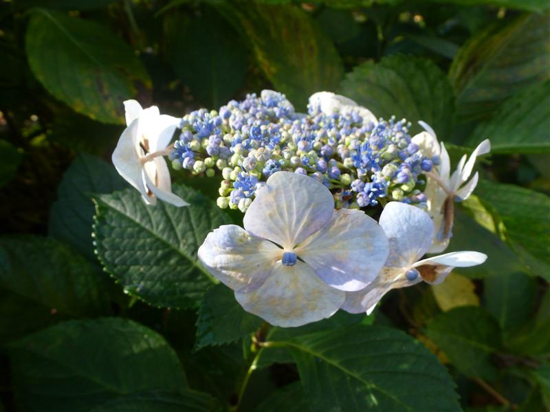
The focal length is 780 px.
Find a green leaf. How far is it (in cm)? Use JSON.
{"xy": [157, 245], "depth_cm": 25.1}
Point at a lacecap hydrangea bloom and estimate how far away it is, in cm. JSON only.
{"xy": [305, 200], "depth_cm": 18.5}
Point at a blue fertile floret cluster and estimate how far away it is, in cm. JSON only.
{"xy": [302, 152], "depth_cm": 20.0}
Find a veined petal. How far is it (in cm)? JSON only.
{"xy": [291, 297], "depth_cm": 19.5}
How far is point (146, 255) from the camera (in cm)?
24.9
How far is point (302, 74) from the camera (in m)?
0.323
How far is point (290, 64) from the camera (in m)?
0.321
